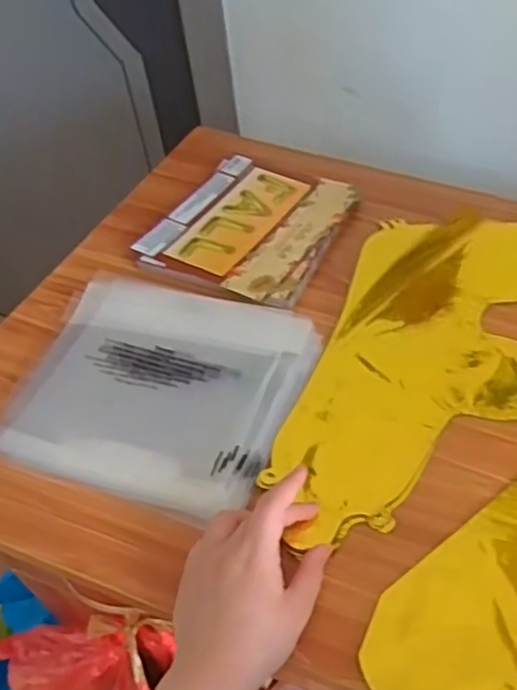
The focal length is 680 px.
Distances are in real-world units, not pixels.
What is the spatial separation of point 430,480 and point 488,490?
0.046m

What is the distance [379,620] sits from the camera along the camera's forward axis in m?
0.433

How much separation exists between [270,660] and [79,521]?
0.190m

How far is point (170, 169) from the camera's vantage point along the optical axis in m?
0.812

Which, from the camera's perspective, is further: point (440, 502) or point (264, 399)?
point (264, 399)

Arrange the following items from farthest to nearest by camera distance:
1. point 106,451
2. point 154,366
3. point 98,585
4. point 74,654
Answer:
point 74,654 → point 154,366 → point 106,451 → point 98,585

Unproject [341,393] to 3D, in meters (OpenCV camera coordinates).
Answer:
(0.071, 0.042, 0.577)

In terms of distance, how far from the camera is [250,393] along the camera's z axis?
0.586m

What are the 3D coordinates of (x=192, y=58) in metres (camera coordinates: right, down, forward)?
(-0.084, -0.384, 1.043)

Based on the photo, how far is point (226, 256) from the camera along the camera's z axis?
70.2 cm

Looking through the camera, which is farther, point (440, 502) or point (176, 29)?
point (176, 29)

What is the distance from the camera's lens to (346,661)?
41.6 cm

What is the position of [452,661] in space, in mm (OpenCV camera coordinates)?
(129, 212, 413)

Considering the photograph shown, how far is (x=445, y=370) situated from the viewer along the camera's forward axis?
0.583 metres

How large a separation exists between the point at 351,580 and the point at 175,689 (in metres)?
0.138

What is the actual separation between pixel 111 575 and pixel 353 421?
0.223 metres

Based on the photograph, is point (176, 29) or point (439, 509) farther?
point (176, 29)

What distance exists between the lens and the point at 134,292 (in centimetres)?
66.4

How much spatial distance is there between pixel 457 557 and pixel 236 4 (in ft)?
2.622

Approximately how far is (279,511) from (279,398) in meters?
0.149

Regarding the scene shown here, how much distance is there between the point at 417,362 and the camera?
23.36 inches

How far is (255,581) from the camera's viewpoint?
421 millimetres

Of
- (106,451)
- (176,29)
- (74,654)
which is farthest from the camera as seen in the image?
(176,29)
